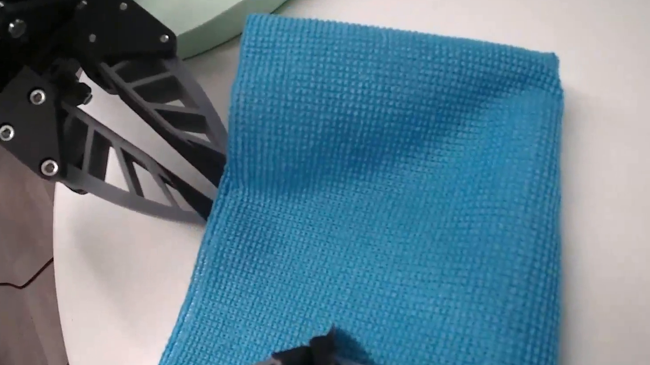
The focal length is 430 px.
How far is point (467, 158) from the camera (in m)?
0.130
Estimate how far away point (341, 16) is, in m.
0.213
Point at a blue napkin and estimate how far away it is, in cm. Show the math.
Position in the image: (389, 201)
Edge pixels: (213, 208), (559, 252)
Apparent size = √((559 − 213)² + (252 − 208)²) = 349 px
Physical size ≈ 11.1 cm
Distance = focal length × physical size / apparent size = 430 × 11.1 / 349 = 13.7 cm
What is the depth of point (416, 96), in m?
0.131
